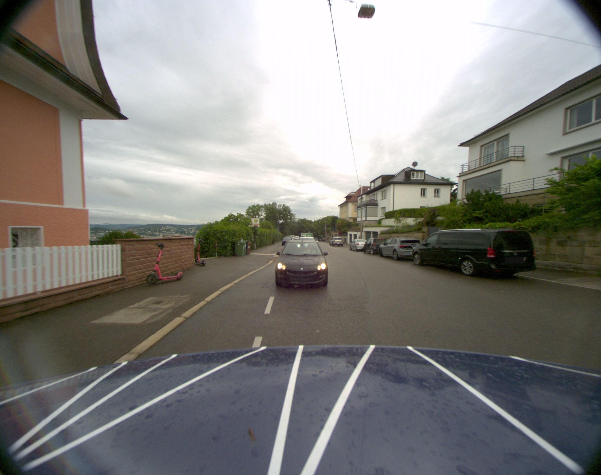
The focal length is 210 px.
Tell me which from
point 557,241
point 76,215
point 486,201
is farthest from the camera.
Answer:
point 486,201

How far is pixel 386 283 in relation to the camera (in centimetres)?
751

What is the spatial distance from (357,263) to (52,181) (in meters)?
12.9

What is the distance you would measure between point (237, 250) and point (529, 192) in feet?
62.7

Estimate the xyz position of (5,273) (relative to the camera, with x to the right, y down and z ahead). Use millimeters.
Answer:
(-4749, 535, 3380)

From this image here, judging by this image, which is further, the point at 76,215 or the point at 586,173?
the point at 586,173

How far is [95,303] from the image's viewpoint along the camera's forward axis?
4.86 meters

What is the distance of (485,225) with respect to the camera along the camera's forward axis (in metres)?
13.1

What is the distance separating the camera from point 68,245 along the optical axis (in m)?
6.10

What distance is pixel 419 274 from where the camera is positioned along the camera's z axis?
9.54m

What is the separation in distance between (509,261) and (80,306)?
41.2ft

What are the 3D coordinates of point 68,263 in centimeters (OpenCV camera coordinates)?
(-478, 48, 432)

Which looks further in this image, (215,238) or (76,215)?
(215,238)

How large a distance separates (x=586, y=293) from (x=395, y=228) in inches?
889

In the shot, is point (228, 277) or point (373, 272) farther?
point (373, 272)

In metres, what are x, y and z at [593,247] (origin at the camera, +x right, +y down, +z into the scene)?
(11.11, 0.29, 8.05)

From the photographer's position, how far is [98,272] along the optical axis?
5016 mm

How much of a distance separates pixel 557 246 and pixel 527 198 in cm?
614

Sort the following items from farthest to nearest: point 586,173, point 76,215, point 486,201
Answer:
point 486,201 → point 586,173 → point 76,215

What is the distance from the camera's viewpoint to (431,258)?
412 inches

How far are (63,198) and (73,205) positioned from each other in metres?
0.29

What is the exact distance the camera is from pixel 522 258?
7.57 metres

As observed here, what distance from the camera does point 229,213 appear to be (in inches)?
2418
